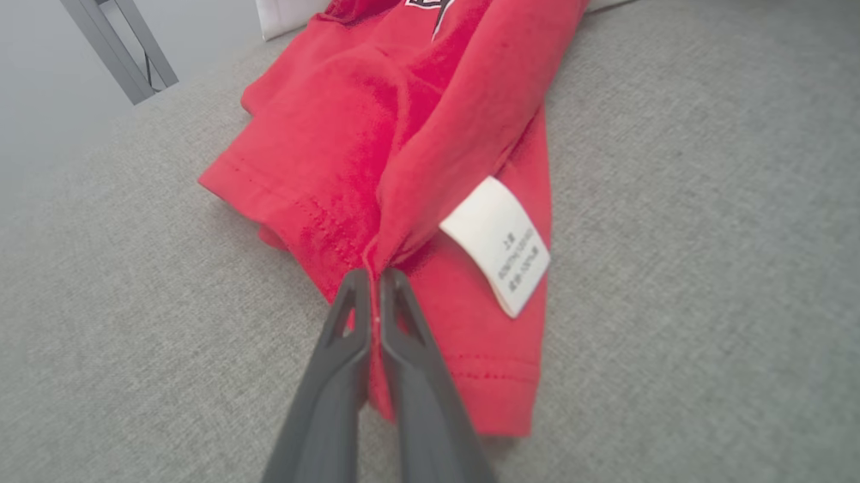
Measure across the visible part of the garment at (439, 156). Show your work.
True span ≈ 11.7 cm
Edge pixels: (251, 119), (549, 178)
Span in the image = sqrt((549 - 251)^2 + (178 - 119)^2) = 304 px
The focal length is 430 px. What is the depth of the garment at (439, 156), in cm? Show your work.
Depth = focal length * true span / span in the image = 430 * 11.7 / 304 = 16.5 cm
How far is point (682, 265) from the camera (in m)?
0.128
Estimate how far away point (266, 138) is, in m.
0.161
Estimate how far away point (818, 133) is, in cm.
15.1
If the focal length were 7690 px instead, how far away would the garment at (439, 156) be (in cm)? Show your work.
Depth = focal length * true span / span in the image = 7690 * 11.7 / 304 = 296.0 cm
